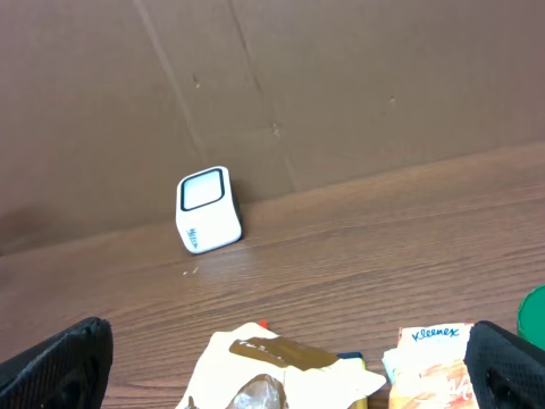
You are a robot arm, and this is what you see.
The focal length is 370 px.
the snack bag at (285, 381) depth estimate: 24.9 cm.
distance from camera to the spot at pixel (160, 297): 49.8 cm.
camera range to the spot at pixel (77, 357): 8.3 cm.
nearer of the spot at pixel (376, 42) and the spot at pixel (479, 355): The spot at pixel (479, 355).
more distant of the spot at pixel (343, 361) / the spot at pixel (530, 374): The spot at pixel (343, 361).
Distance (the spot at pixel (479, 355), the snack bag at (285, 381)): 18.7 cm.
the spot at pixel (452, 36) distance to camera: 48.2 cm.
